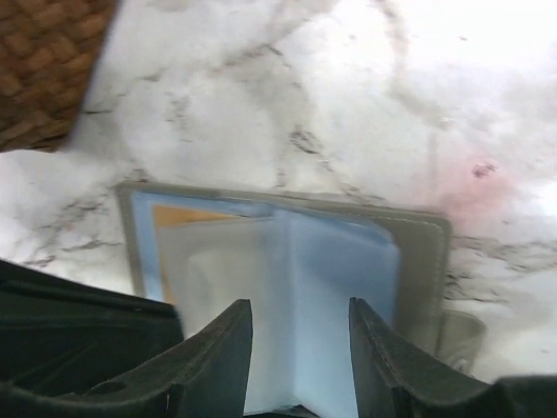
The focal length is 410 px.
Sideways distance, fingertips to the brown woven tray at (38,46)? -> 10.4cm to the left
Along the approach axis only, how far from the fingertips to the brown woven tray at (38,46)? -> about 8.8cm
